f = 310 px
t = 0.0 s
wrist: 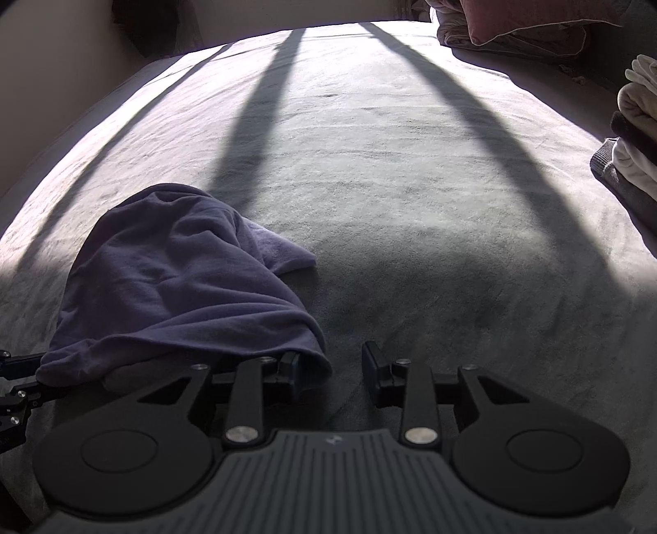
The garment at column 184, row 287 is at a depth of 0.151m.
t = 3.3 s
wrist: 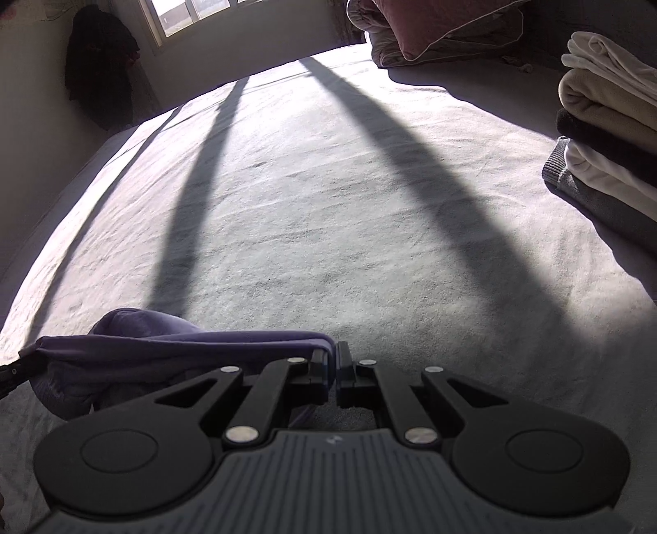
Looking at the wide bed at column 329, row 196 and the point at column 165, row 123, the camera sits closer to the wide bed at column 329, row 196.
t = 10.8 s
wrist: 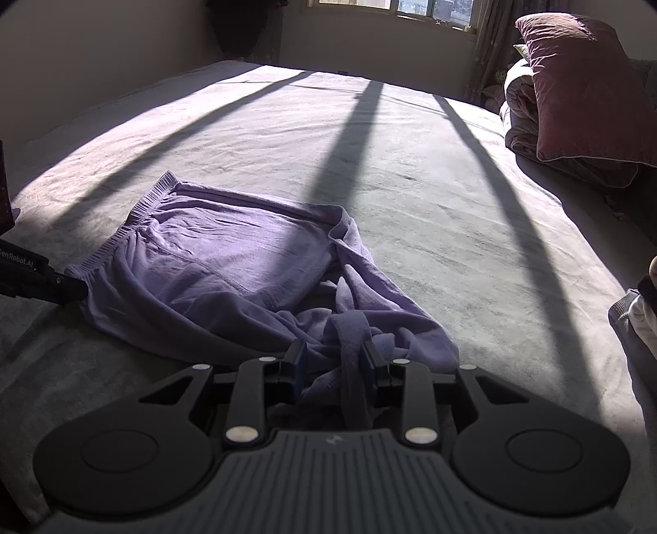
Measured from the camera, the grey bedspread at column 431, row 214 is 0.408m away.
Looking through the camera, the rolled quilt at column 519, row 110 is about 0.729m away.
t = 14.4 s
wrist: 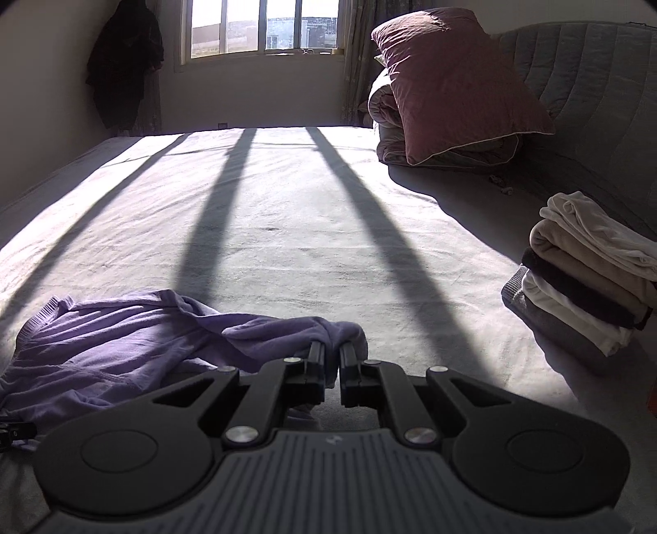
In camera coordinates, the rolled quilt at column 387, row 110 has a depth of 0.869m.
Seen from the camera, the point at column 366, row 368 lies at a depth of 0.099m.
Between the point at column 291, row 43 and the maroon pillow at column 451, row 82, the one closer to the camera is the maroon pillow at column 451, row 82.
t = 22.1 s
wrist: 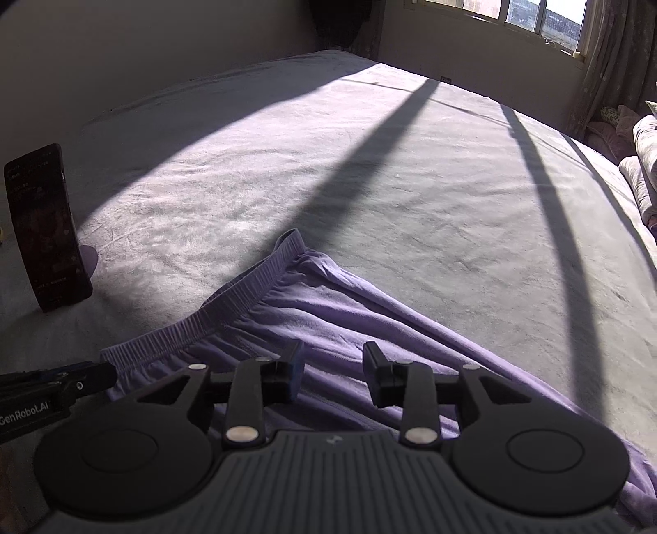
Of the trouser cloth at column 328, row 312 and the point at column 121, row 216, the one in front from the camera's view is the trouser cloth at column 328, row 312.
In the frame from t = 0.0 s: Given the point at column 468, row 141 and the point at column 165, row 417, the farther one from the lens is the point at column 468, row 141.
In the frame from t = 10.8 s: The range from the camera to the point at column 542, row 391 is 0.215m.
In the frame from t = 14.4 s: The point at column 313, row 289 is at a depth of 0.397m.
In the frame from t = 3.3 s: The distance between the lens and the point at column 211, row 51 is 1.862m.
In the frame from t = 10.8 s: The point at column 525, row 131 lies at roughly 0.730m from the camera.
